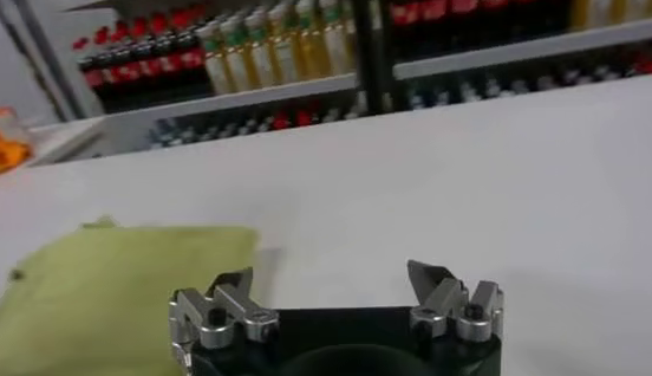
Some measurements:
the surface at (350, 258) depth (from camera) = 0.350 metres.
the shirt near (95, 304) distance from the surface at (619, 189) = 0.484 metres.
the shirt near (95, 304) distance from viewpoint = 0.351 metres.
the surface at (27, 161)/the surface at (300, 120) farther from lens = The surface at (300, 120).
